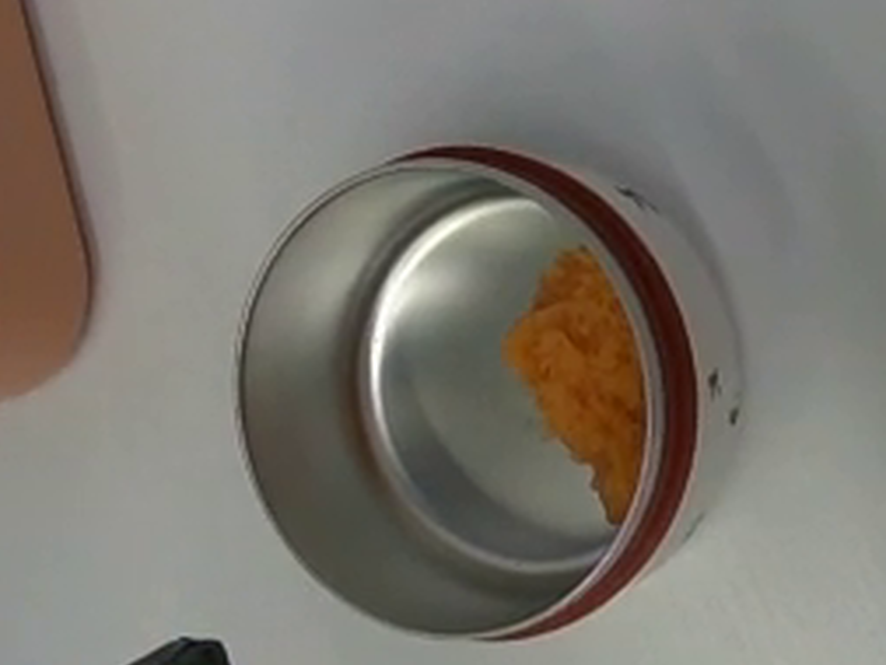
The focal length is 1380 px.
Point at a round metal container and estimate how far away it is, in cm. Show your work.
Location: (414, 481)
Edges: (239, 392), (740, 392)
Size in pixels = 740 - 239 = 501 px
True size: about 12.1 cm
Distance from the camera = focal length * true size / size in pixels = 1380 * 12.1 / 501 = 33.3 cm
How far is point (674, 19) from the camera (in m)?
0.33
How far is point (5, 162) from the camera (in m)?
0.38
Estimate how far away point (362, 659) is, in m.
0.40
